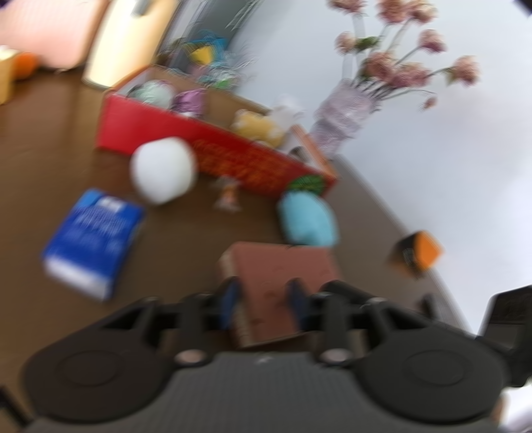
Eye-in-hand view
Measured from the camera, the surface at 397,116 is 71.1 cm away.
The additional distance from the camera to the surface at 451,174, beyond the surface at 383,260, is 12.5 cm.
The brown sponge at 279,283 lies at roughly 15.9 cm from the camera.
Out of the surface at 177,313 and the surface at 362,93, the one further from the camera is the surface at 362,93.
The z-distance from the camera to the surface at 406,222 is 66.2 cm.
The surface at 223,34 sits 231.3 cm from the camera.
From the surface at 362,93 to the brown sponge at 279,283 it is 62.6 cm.
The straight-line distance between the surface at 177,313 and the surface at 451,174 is 74.4 cm.
